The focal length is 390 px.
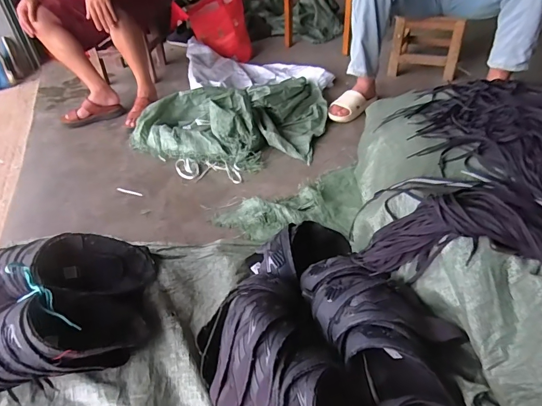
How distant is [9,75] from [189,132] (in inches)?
63.19

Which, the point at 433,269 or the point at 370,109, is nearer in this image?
the point at 433,269

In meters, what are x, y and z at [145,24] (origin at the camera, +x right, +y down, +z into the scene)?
(-0.733, -1.045, 2.244)

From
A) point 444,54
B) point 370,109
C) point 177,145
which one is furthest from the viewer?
point 444,54

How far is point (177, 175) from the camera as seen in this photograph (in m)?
1.394

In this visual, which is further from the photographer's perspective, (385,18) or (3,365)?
(385,18)

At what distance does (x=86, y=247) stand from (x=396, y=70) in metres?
1.686

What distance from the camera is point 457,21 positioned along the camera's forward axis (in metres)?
1.708

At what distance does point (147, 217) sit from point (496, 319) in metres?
0.967

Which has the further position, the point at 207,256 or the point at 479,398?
the point at 207,256

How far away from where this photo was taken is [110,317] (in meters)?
0.855

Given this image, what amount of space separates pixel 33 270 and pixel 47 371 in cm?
20.4

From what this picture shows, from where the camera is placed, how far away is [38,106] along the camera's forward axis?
6.398ft

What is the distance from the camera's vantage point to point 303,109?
1658 millimetres

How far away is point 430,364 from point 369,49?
3.976 feet

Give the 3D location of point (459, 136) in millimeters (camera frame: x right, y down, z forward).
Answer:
(418, -147, 897)

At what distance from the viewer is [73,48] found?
1.680 m

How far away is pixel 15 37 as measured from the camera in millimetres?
2332

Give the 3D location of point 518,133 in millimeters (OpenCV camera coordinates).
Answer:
(487, -138, 801)

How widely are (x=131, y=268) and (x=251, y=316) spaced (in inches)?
13.33

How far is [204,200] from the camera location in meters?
1.270

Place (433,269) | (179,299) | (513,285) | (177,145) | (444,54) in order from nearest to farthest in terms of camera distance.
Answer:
(513,285)
(433,269)
(179,299)
(177,145)
(444,54)

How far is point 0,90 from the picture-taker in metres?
2.210
